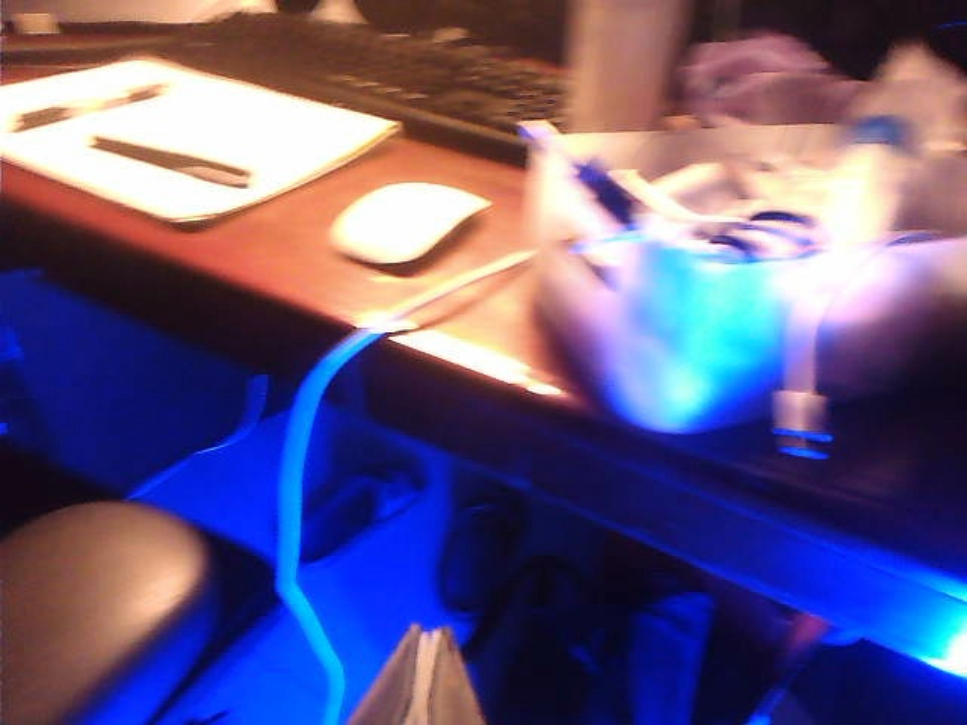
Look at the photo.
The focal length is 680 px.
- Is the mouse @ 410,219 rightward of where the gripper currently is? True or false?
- false
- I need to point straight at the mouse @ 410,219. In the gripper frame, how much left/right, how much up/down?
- Move the gripper 0.049 metres left and 0.051 metres down.
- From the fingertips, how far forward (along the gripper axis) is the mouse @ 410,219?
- Around 0.359 metres forward.
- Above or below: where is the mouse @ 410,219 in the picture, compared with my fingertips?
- The mouse @ 410,219 appears above the fingertips in the picture.
